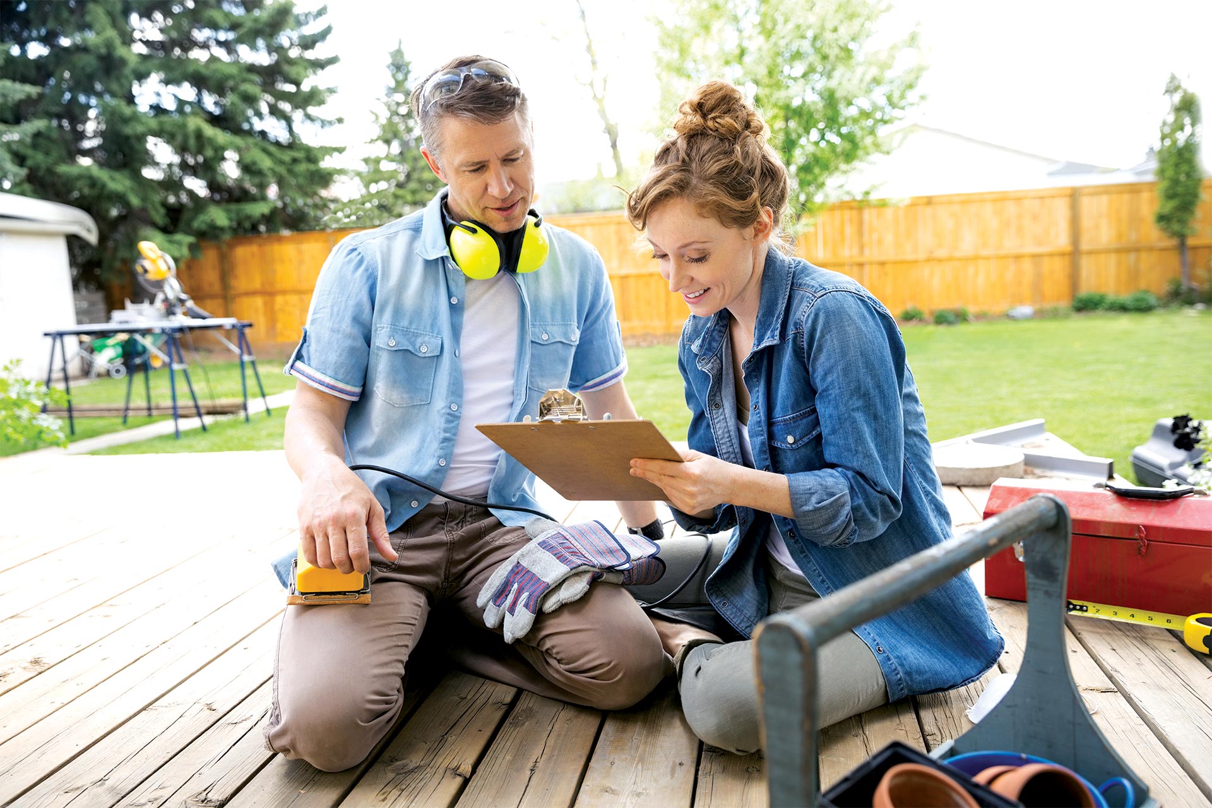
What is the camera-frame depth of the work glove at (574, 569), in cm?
184.2
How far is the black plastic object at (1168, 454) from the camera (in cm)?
352.5
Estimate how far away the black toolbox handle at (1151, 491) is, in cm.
214.1
